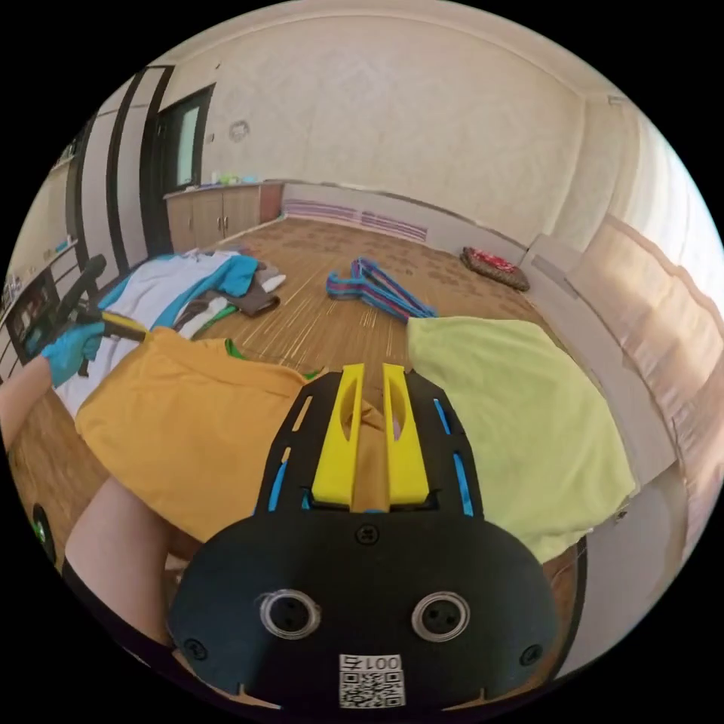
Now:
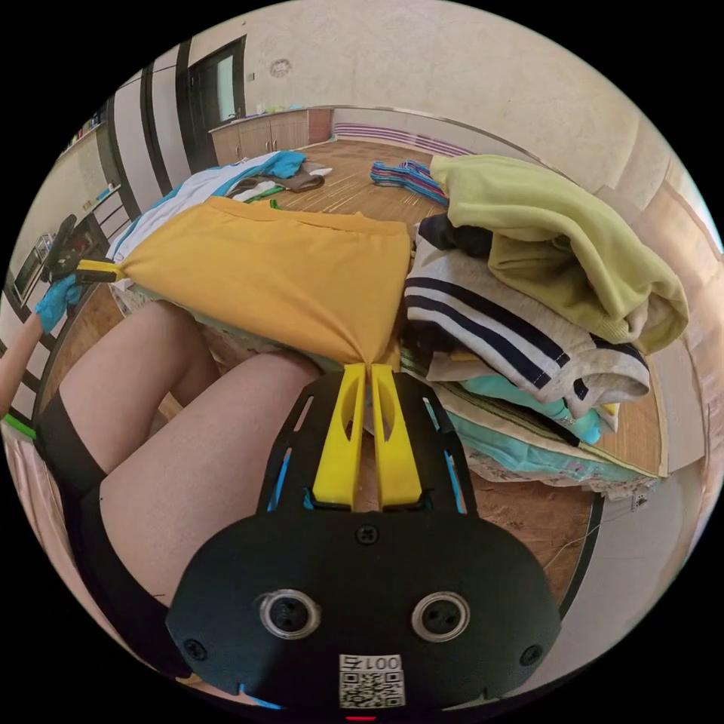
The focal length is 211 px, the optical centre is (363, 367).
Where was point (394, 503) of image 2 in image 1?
on the gripper
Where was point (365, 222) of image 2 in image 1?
hidden
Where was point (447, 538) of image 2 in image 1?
on the gripper
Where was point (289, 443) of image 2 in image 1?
on the gripper
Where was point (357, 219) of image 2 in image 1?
hidden
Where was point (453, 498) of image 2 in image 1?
on the gripper
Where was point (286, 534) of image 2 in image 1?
on the gripper
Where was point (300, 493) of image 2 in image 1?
on the gripper
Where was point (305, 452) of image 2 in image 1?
on the gripper
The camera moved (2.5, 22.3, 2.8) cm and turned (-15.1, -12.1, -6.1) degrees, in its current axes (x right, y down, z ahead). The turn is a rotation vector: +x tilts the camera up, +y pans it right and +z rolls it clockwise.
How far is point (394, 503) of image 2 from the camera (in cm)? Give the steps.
Same point in image 1: it moves with the camera, so can't triangulate
Depth ≈ 5.8 cm
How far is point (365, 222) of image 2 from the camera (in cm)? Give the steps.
Same point in image 1: hidden, so can't triangulate
Depth ≈ 35.4 cm
